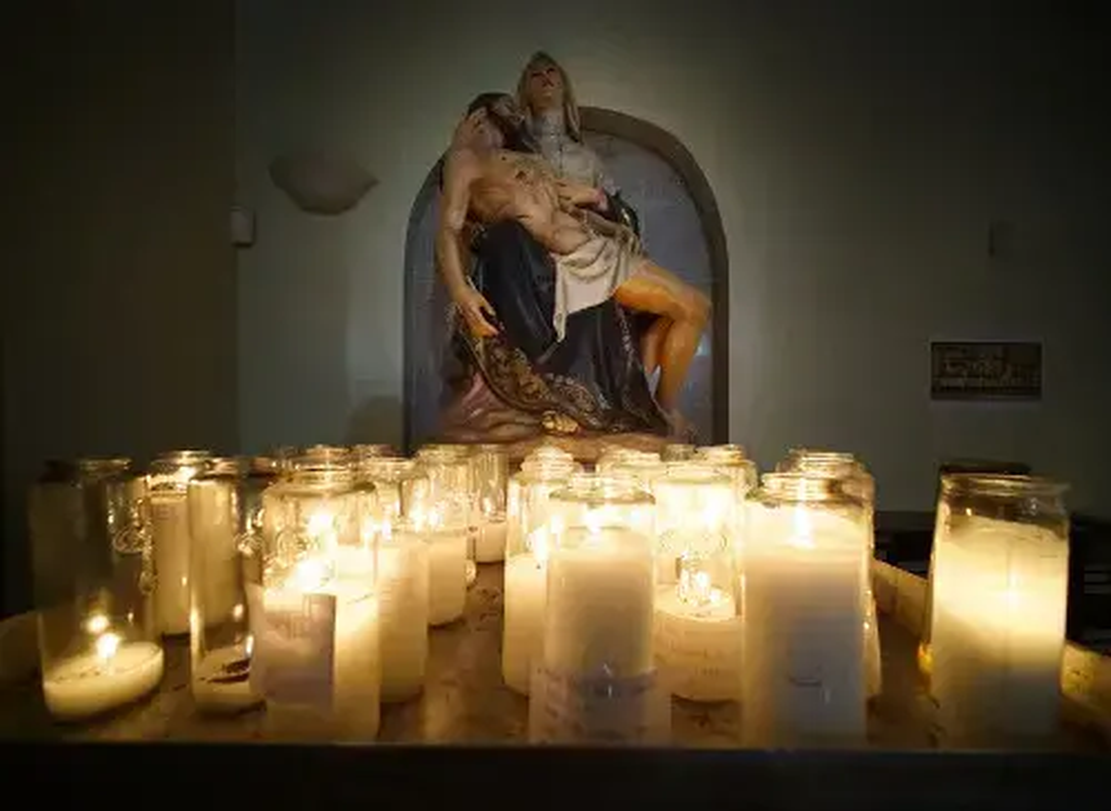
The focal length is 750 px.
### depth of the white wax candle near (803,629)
~56.1 cm

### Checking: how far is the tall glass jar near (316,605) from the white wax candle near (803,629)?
~36.9 cm

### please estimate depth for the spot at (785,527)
~58.9 cm

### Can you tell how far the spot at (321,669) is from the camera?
~56.7 cm

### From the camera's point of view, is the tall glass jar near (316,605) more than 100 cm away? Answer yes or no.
no

